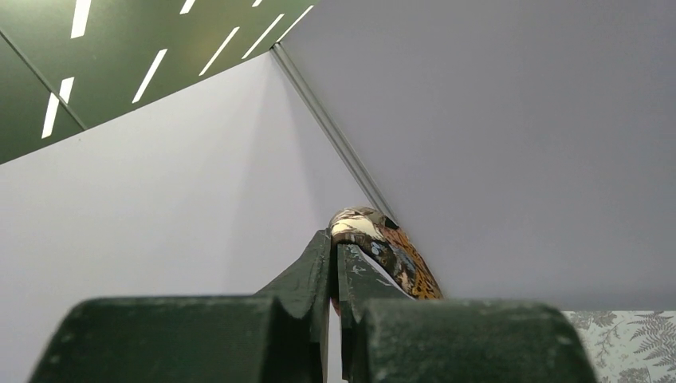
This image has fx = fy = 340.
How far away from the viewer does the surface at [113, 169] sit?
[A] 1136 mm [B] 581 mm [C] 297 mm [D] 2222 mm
[B] 581 mm
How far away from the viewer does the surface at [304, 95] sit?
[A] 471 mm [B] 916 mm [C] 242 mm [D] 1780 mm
[B] 916 mm
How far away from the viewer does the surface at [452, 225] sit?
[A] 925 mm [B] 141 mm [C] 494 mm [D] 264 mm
[A] 925 mm
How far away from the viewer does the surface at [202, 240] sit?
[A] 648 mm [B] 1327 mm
[A] 648 mm
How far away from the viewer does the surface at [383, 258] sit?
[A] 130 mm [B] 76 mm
[A] 130 mm
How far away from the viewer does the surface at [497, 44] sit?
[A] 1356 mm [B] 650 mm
[B] 650 mm
